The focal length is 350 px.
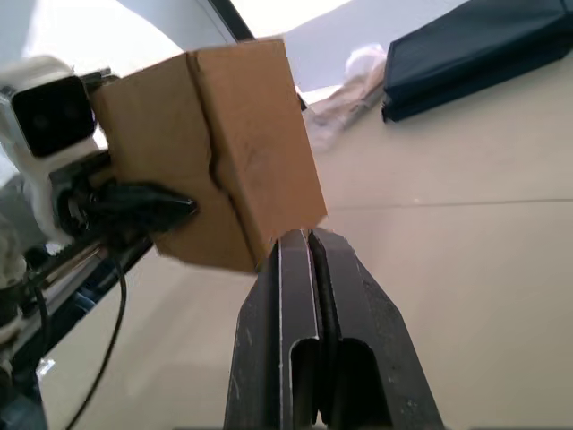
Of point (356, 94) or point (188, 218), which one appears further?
point (356, 94)

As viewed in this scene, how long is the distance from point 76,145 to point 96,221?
44 mm

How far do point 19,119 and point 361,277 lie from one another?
0.184 metres

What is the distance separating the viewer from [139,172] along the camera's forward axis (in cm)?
17.9

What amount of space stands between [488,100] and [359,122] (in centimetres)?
21.0

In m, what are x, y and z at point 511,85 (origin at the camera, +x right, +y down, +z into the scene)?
(0.257, -0.146, 0.392)

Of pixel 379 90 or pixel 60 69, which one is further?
pixel 379 90

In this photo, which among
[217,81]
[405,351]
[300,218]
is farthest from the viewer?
[300,218]

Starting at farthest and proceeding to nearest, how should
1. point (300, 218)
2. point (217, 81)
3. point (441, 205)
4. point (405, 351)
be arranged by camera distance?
point (441, 205), point (300, 218), point (217, 81), point (405, 351)

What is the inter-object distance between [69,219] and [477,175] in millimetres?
323

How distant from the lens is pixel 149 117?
0.154m

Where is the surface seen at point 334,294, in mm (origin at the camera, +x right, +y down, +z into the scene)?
(9, 15, 66)

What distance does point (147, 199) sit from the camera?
0.168 metres

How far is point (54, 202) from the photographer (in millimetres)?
188

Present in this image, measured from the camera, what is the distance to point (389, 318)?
6.4cm

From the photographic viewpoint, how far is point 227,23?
1.030 meters

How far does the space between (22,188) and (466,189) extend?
13.10 inches

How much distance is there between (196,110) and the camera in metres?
0.132

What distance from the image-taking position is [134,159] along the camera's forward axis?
0.581ft

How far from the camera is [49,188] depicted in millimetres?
189

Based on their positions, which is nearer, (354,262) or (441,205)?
(354,262)

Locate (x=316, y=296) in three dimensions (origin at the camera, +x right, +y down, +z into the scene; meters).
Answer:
(0.006, 0.016, 0.068)

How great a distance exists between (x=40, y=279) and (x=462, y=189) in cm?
32.1
